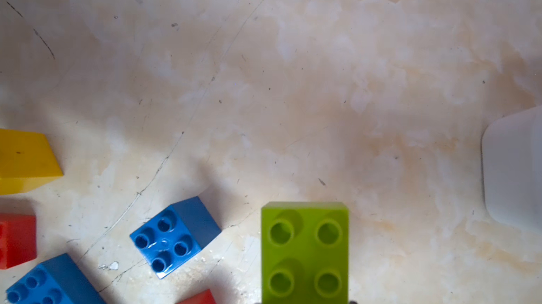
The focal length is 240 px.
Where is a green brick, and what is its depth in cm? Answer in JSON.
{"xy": [305, 229], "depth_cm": 7.9}
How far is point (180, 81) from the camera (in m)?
0.171
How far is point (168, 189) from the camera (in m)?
0.177
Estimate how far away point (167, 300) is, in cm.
18.3
